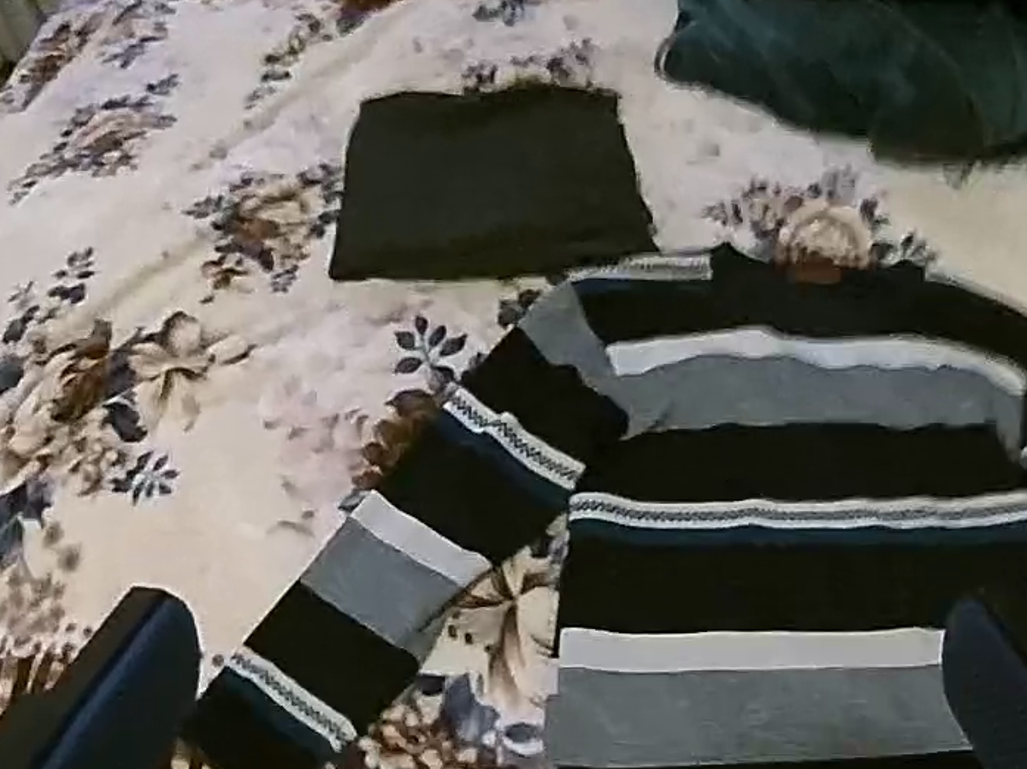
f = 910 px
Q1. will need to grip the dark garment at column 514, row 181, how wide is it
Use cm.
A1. Around 28.1 centimetres.

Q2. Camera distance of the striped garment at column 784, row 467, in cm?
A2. Around 68.3 centimetres.

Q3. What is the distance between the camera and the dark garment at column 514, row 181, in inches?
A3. Around 33.2 inches.

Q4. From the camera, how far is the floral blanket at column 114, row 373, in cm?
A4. Around 76.8 centimetres.

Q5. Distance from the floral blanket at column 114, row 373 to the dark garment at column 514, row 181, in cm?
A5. Around 42.0 centimetres.

